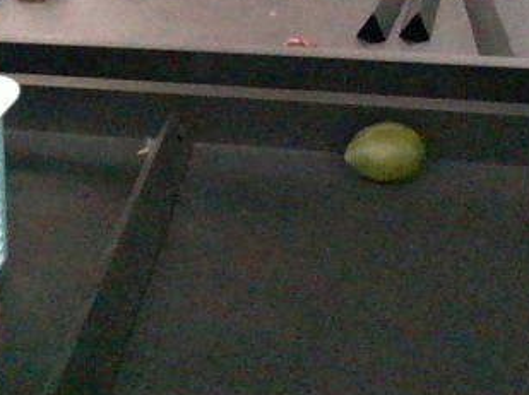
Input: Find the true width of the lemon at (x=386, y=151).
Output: About 83 mm
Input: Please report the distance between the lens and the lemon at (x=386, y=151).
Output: About 769 mm
